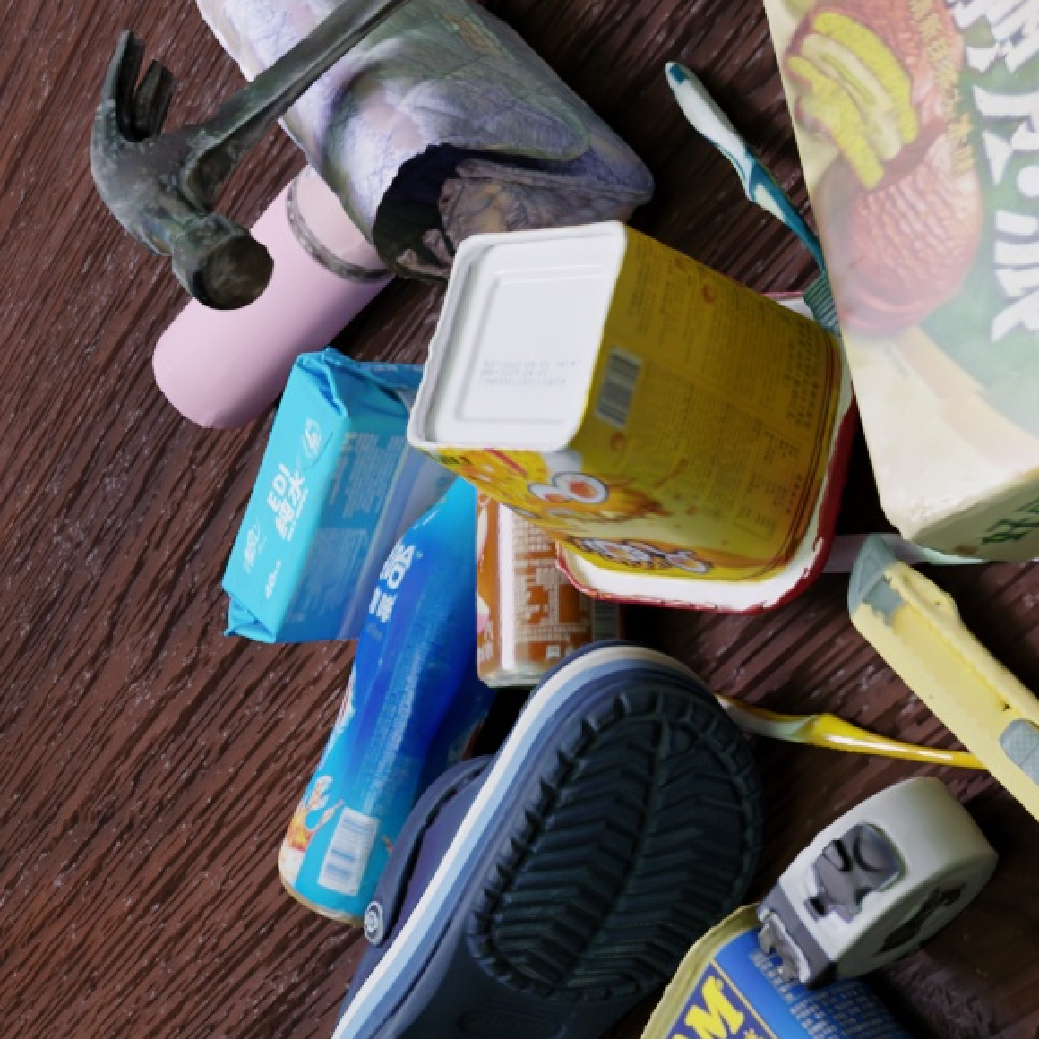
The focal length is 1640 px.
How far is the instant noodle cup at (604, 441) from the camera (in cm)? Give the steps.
Opposite edges: (408, 421), (851, 421)
Physical size across the line of sight ≈ 14.8 cm
Size in pixels = 851 - 408 = 443 px
Depth = focal length × physical size / size in pixels = 1640 × 14.8 / 443 = 54.8 cm
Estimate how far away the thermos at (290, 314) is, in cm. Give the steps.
Opposite edges: (350, 219), (170, 404)
Physical size across the line of sight ≈ 12.7 cm
Size in pixels = √((350 - 170)² + (404 - 219)²) = 258 px
Depth = focal length × physical size / size in pixels = 1640 × 12.7 / 258 = 80.7 cm
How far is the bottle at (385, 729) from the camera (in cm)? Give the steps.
Opposite edges: (476, 491), (323, 917)
Physical size across the line of sight ≈ 19.1 cm
Size in pixels = √((476 - 323)² + (917 - 491)²) = 453 px
Depth = focal length × physical size / size in pixels = 1640 × 19.1 / 453 = 69.1 cm
